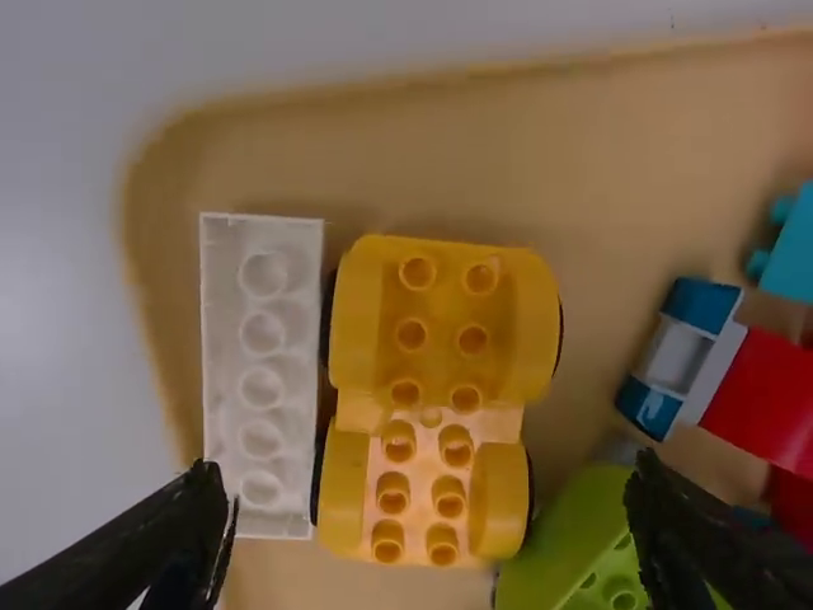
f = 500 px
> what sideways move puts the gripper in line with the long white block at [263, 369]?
4.3 cm left
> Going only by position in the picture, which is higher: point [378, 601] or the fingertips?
the fingertips
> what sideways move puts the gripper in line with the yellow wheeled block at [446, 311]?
0.7 cm right
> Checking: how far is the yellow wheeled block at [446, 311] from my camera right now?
12.8 cm
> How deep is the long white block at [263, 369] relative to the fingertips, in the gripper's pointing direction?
4.7 cm
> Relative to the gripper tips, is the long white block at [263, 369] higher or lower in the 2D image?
higher
